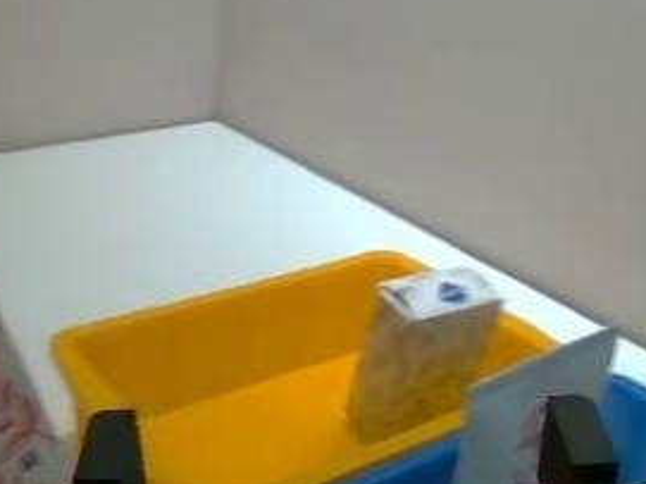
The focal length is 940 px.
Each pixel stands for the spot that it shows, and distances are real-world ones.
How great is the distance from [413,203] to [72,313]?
1.016 feet

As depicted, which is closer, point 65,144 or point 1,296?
point 1,296

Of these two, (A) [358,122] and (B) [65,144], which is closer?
(A) [358,122]

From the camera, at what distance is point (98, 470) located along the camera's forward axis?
164 mm

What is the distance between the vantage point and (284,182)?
0.891 m

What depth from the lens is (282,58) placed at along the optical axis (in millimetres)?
923

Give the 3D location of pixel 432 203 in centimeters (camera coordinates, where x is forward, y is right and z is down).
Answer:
(80.0, 9.2, -3.1)

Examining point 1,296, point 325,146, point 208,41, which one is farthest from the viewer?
point 208,41

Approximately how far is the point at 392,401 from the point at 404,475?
99 mm

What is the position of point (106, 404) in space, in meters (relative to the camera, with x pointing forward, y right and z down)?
(0.448, -0.105, 0.079)

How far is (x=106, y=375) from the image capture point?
500 millimetres

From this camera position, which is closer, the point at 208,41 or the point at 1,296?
the point at 1,296

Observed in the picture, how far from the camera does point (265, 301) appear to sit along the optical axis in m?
0.543

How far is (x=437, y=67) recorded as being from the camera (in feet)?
2.500

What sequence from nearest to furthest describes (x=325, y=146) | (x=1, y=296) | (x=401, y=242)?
(x=1, y=296), (x=401, y=242), (x=325, y=146)

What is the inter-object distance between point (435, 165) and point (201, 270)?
0.700 ft

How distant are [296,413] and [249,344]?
0.164 ft

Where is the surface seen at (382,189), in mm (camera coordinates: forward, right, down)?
(848, 53, -46)

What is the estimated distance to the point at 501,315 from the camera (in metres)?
0.530

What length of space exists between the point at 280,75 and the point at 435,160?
22.0 centimetres

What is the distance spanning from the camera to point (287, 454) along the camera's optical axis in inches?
20.35

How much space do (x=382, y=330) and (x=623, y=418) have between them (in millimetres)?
131

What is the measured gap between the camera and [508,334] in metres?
0.517
